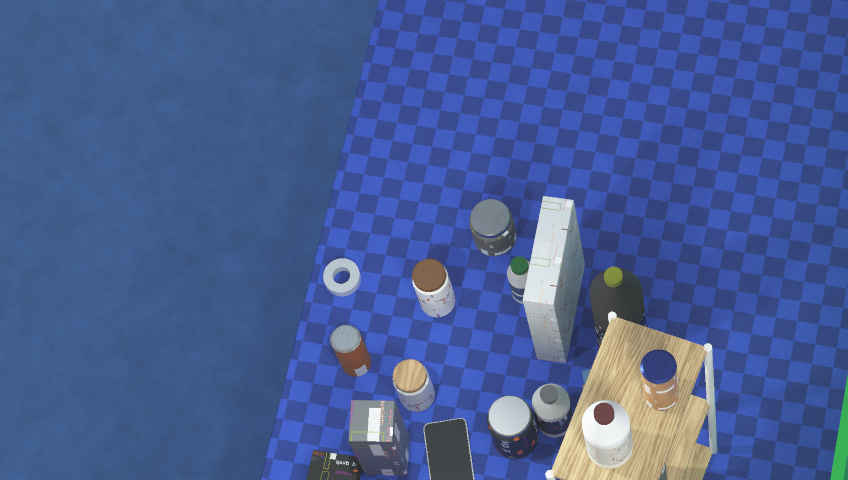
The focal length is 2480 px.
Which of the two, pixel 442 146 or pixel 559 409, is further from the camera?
pixel 442 146

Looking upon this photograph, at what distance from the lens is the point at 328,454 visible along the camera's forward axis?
14.005ft

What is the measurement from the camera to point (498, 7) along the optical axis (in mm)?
4586

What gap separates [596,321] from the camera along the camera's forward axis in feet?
13.643

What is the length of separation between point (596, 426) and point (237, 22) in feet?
7.407

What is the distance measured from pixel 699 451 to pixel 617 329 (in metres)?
0.529

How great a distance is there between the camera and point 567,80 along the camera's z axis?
177.67 inches

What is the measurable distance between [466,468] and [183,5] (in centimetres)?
176.3

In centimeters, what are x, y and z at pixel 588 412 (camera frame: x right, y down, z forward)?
(23.9, 25.0, 359.1)

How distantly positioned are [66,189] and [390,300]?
1.328 meters

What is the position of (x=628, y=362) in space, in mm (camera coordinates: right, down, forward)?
(309, 185, 3742)

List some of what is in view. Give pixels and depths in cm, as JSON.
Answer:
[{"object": "can", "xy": [350, 350], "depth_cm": 422.6}]

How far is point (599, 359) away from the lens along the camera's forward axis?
12.301ft

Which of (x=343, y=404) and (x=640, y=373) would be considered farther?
(x=343, y=404)

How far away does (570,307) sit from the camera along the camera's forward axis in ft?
13.971

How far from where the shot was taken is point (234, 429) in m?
5.219

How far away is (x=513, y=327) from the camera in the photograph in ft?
14.257
